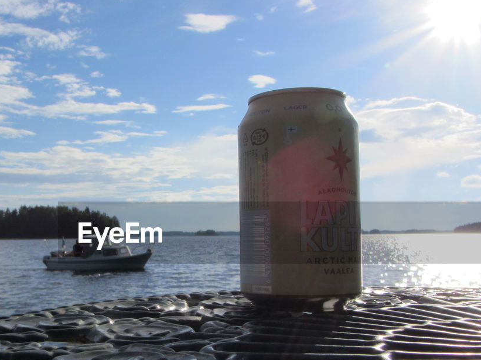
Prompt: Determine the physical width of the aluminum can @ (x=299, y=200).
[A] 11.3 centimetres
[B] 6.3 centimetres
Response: [B] 6.3 centimetres

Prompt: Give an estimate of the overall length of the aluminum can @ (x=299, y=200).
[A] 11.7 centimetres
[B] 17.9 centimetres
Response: [A] 11.7 centimetres

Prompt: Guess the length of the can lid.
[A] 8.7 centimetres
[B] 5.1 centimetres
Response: [B] 5.1 centimetres

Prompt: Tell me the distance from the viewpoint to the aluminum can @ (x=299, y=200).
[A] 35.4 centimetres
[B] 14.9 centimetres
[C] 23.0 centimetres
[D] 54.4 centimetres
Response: [A] 35.4 centimetres

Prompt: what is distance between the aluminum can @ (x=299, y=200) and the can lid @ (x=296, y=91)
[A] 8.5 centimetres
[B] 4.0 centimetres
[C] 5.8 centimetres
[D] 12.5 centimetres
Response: [C] 5.8 centimetres

